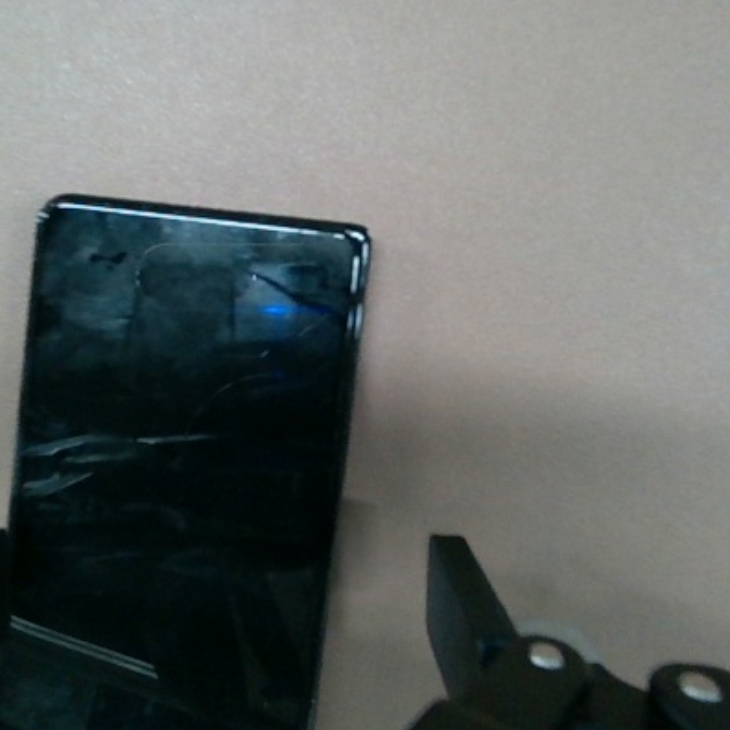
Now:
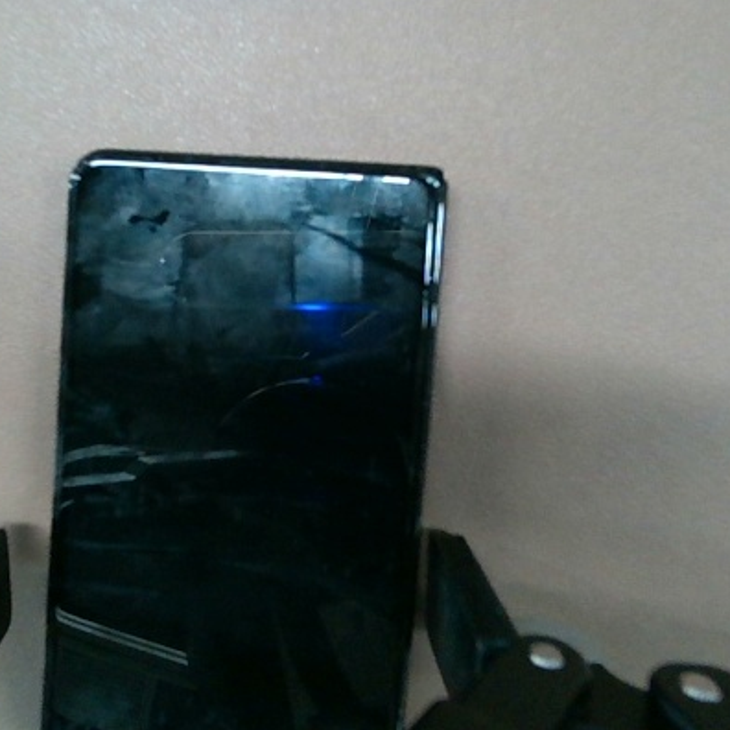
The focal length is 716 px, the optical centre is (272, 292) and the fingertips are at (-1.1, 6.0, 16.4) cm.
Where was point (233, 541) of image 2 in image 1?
[172, 546]
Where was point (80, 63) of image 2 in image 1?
[50, 112]
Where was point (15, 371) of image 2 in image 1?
out of view
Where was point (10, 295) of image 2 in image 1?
out of view
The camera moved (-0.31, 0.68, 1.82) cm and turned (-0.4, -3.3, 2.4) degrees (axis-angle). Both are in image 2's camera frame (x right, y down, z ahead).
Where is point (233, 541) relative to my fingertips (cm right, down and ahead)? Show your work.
In image 1: (172, 546)
Lens distortion: small
With the camera's turn undone = (172, 546) rotated by (0.4, 3.3, -2.4) degrees = (224, 542)
Disparity in x = 224 − 233 = -9 px, too small to triangulate
Estimated depth ≈ 13.3 cm
Right of the camera = (x − centre x) × depth ÷ focal length = (233 − 272) × 13.3 ÷ 716 = -0.7 cm
Down from the camera = (y − centre y) × depth ÷ focal length = (541 − 292) × 13.3 ÷ 716 = 4.6 cm
Offset = (right, down, depth) − fingertips = (-0.7, 4.6, 13.3) − (-1.1, 6.0, 16.4) = (0.4, -1.4, -3.1) cm
Is that point where the fingertips would close? maybe
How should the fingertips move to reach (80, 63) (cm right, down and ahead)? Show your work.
In image 1: (50, 112)
Lens distortion: small
With the camera's turn undone = (50, 112) rotated by (0.4, 3.3, -2.4) degrees = (87, 118)
Disparity in y = 118 − 63 = 55 px
Pixels from centre = 118 − 292 = -174 px
Depth = (focal length × move down − pixels from centre × move ahead) ÷ disparity = (716 × 0.68 − (-174) × 1.82) ÷ 55 = (486.88 − (-316.68)) ÷ 55 = 803.56 ÷ 55 = 14.6 cm
Right of the camera = (x − centre x) × depth ÷ focal length = (80 − 272) × 14.6 ÷ 716 = -3.9 cm
Down from the camera = (y − centre y) × depth ÷ focal length = (63 − 292) × 14.6 ÷ 716 = -4.7 cm
Offset = (right, down, depth) − fingertips = (-3.9, -4.7, 14.6) − (-1.1, 6.0, 16.4) = (-2.8, -10.7, -1.8) cm
Is that point where the fingertips would close? no
